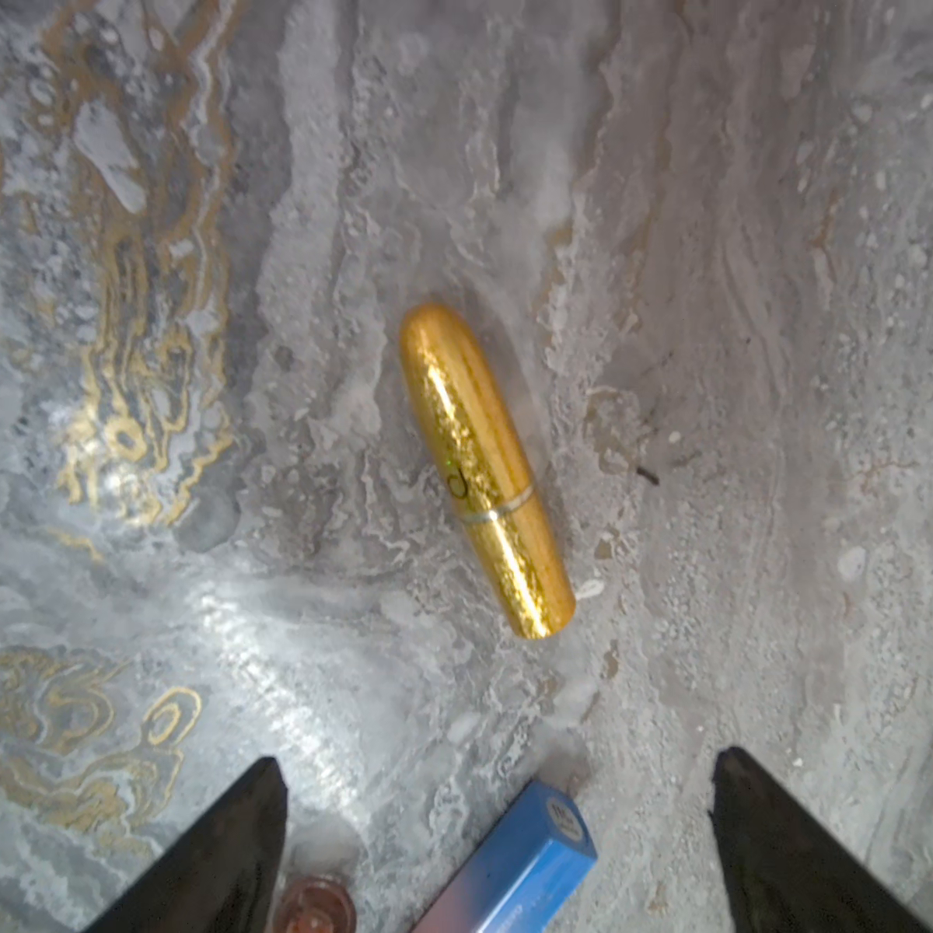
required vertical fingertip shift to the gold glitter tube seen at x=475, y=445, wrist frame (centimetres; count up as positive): 4.7
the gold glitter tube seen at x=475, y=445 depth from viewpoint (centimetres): 10.3
